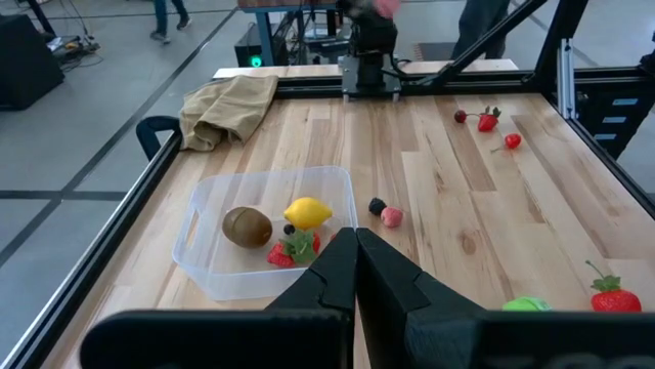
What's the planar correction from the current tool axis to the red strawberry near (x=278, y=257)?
7.5cm left, 16.7cm down
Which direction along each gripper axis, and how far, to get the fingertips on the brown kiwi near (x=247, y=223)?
11.6cm left, 13.0cm down, 28.1cm forward
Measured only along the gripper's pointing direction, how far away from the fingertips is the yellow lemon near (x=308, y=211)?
29.6cm
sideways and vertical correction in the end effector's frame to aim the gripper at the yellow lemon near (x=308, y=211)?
3.9cm left, 12.0cm down
